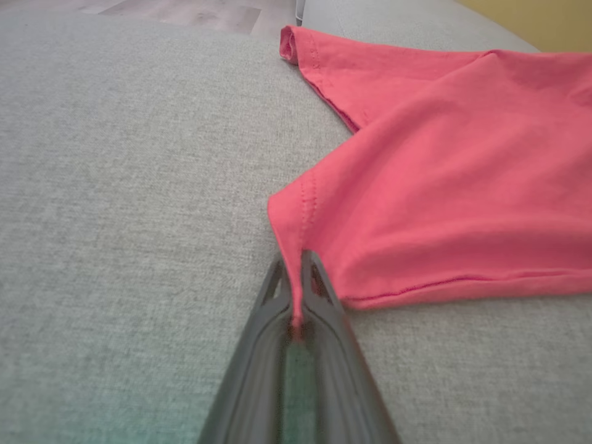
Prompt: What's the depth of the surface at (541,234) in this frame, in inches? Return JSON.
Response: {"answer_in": 5.1}

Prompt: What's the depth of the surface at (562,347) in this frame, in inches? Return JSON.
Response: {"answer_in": 4.2}

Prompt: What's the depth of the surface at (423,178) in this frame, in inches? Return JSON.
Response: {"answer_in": 5.8}

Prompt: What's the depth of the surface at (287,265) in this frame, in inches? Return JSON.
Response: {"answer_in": 3.7}

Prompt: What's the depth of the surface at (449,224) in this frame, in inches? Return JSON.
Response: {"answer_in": 5.2}

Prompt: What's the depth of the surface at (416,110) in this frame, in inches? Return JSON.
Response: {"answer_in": 7.1}

